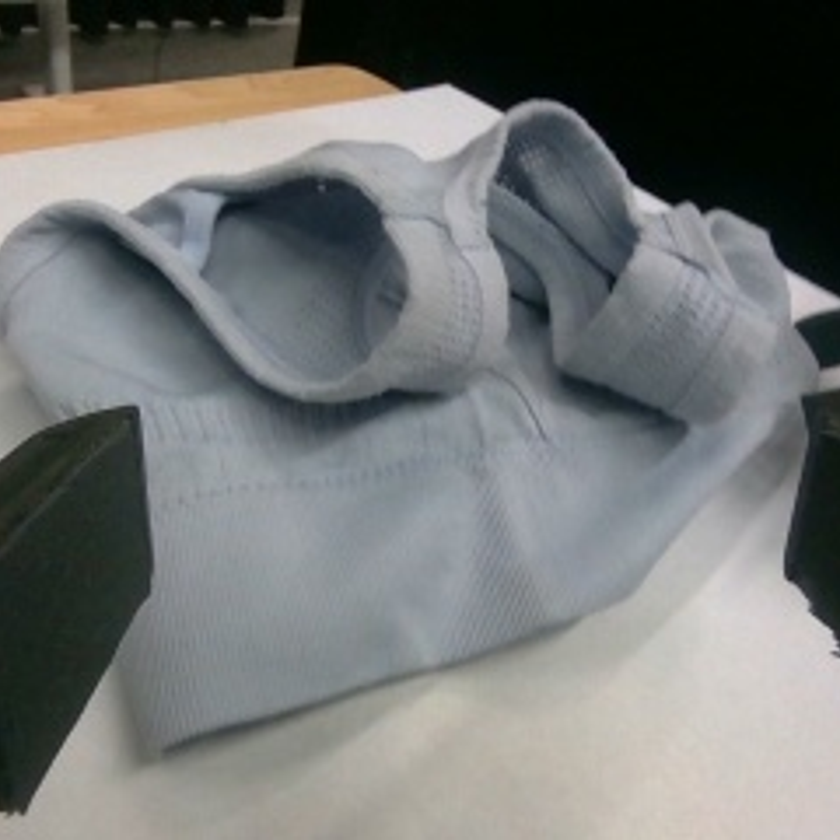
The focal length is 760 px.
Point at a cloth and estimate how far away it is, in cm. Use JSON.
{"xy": [358, 456], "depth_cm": 21.9}
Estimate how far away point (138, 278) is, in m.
0.233
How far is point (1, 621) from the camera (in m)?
0.065
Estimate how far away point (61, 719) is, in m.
0.075
